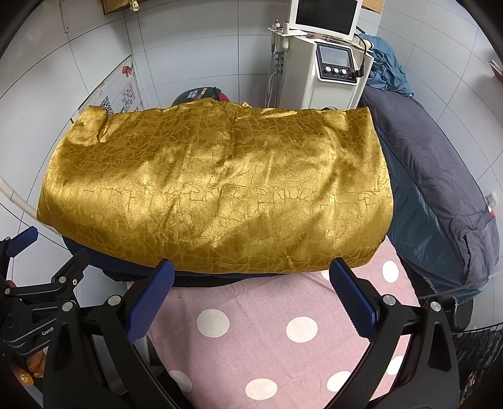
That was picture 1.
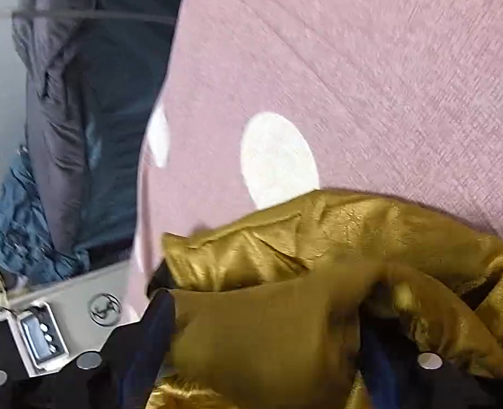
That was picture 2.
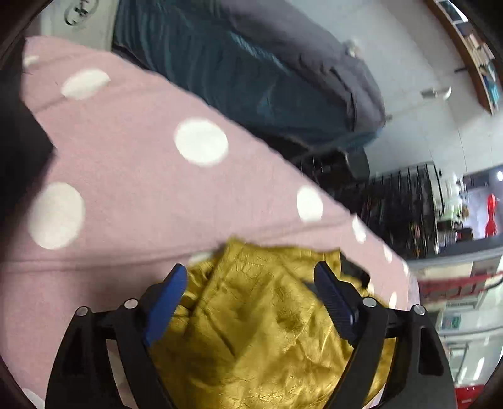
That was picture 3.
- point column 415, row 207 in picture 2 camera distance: 5.0 in
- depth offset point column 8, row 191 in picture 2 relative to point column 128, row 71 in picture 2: 28.8 in
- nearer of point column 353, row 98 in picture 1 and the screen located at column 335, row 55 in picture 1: the screen located at column 335, row 55 in picture 1
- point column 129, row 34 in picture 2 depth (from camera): 23.1 in
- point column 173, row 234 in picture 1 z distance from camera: 6.9 in
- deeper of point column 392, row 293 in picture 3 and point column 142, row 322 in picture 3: point column 392, row 293 in picture 3
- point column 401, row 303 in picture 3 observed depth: 19.4 in
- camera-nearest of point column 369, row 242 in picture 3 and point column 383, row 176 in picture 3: point column 369, row 242 in picture 3
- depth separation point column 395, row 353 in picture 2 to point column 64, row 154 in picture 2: 28.8 in
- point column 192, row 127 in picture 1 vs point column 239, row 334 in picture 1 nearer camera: point column 192, row 127 in picture 1
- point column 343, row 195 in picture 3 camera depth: 51.8 in
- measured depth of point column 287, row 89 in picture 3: 22.1 in
